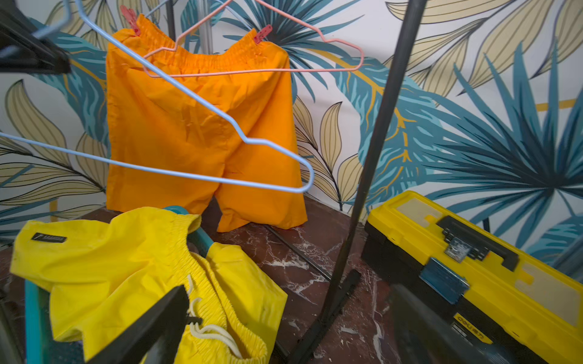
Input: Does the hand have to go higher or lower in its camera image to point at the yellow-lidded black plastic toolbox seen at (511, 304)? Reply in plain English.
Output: In the gripper's camera frame, the direction toward the yellow-lidded black plastic toolbox is down.
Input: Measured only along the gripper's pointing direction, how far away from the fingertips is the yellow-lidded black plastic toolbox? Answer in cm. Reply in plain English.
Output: Counting only the direction the gripper points, the yellow-lidded black plastic toolbox is ahead of the jaw tips by 14.7 centimeters.
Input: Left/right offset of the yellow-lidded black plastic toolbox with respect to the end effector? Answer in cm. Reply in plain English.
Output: I need to move sideways to line up with the yellow-lidded black plastic toolbox, and the move is 35.3 centimeters right.
